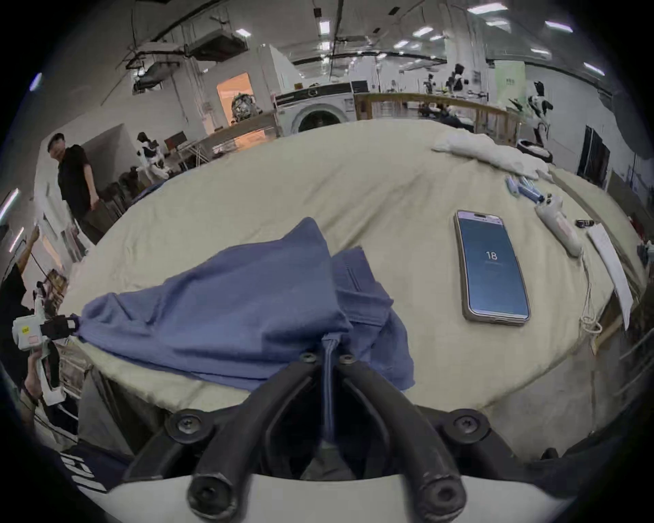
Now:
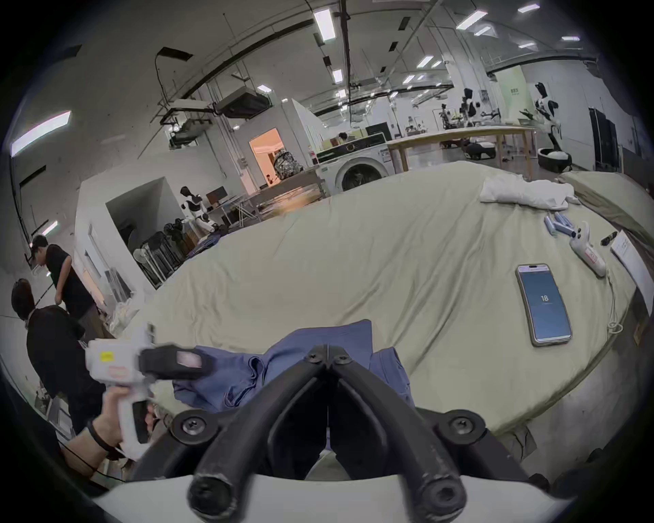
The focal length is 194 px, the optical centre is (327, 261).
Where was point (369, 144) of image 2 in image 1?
[334, 92]
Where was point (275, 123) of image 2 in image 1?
[247, 67]
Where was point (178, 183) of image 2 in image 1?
[137, 129]
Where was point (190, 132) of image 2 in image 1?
[156, 75]
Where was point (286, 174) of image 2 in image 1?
[243, 116]
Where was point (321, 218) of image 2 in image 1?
[258, 156]
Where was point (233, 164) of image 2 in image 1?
[196, 108]
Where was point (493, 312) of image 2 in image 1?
[410, 255]
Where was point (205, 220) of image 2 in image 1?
[160, 166]
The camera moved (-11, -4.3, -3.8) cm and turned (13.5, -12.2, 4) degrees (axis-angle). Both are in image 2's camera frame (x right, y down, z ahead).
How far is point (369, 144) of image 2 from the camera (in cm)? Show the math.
Match in image 1: (334, 92)
Lens distortion: too large to triangulate
Estimated depth ~ 134.3 cm
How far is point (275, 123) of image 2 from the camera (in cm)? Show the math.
Match in image 1: (247, 67)
Lens distortion: too large to triangulate
Estimated depth ~ 520.8 cm
